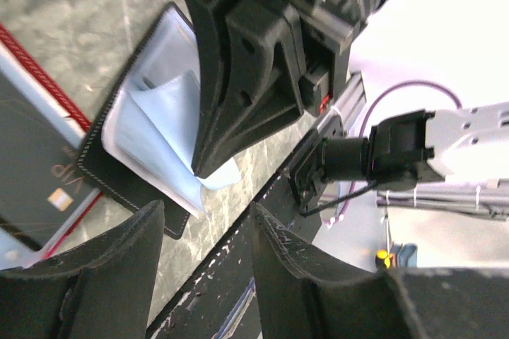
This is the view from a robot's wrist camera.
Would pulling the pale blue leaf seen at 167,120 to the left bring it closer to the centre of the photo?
No.
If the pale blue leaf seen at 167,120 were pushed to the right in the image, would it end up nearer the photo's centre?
Yes.
